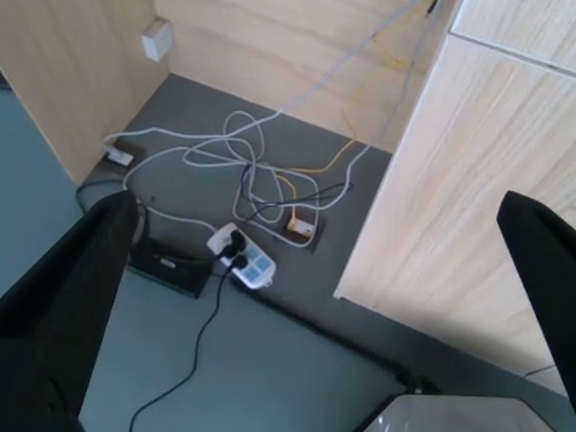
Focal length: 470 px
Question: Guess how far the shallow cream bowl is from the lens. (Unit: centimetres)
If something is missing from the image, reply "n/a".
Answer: n/a

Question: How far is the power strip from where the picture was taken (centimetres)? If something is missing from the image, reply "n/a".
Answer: 104.6 centimeters

